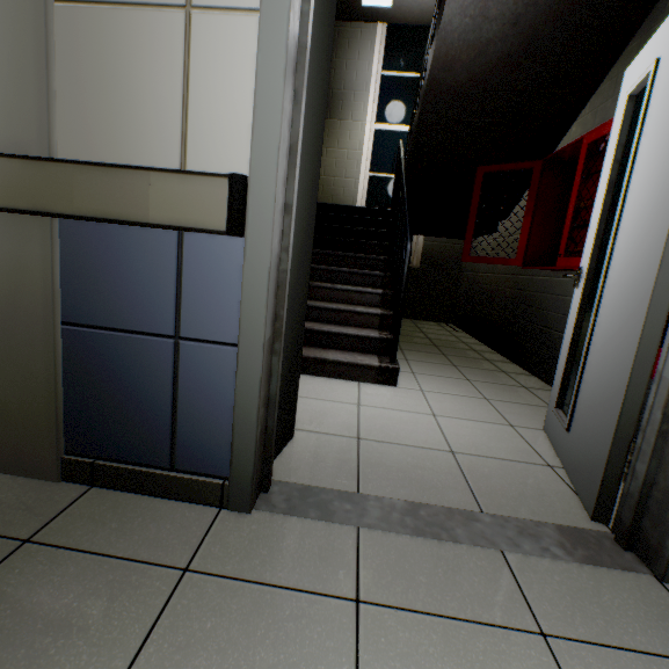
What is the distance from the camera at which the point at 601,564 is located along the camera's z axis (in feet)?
4.29

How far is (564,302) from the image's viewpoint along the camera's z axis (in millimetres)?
3515

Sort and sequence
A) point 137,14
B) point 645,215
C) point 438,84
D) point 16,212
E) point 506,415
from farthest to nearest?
point 438,84
point 506,415
point 645,215
point 16,212
point 137,14

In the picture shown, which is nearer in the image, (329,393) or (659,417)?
(659,417)

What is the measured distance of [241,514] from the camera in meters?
1.33

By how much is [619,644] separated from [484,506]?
0.57 metres

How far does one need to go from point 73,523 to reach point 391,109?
7.69 m

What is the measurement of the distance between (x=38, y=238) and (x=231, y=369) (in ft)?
2.53

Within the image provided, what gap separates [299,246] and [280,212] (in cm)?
37

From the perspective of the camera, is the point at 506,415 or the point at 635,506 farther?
the point at 506,415

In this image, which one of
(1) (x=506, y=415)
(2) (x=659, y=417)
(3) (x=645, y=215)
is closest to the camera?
(2) (x=659, y=417)

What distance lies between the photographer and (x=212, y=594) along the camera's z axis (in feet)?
3.30

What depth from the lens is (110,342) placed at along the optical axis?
128 centimetres

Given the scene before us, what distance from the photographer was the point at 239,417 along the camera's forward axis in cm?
126

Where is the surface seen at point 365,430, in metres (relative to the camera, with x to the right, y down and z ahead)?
(0.17, 0.55, 2.13)

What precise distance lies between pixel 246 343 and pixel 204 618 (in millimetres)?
744

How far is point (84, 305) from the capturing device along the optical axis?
1260mm

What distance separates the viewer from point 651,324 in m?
1.37

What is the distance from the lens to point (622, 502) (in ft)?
4.81

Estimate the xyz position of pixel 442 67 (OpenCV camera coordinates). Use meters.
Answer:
(0.96, -2.40, 3.36)

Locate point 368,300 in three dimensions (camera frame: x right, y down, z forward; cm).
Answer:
(33, -34, 378)

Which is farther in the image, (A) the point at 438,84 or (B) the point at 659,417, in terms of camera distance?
(A) the point at 438,84

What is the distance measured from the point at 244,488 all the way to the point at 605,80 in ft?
14.1
